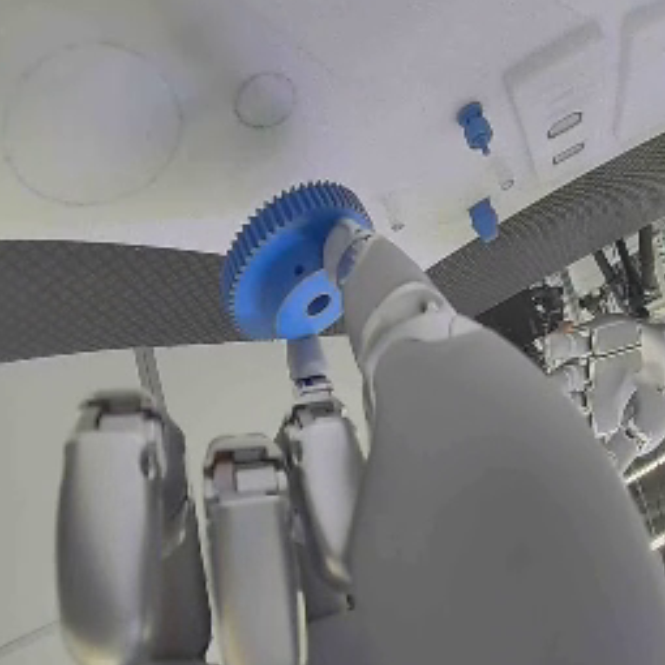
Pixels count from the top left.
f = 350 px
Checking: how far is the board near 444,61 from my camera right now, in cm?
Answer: ~13.0 centimeters
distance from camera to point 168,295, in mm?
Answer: ~228 millimeters
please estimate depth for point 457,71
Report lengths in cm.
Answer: ~13.6 centimeters
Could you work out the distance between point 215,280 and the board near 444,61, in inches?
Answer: ~6.9 inches
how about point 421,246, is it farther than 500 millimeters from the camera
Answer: no
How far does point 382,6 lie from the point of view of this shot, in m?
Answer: ~0.103 meters
